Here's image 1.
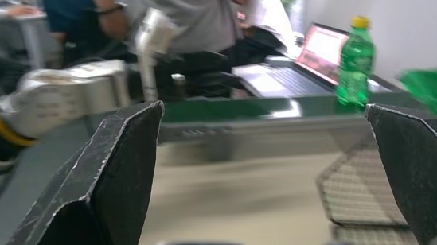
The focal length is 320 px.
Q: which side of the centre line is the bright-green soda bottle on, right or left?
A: right
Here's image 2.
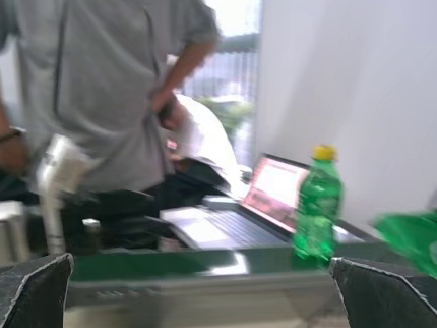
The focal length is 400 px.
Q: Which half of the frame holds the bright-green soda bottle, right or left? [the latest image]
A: right
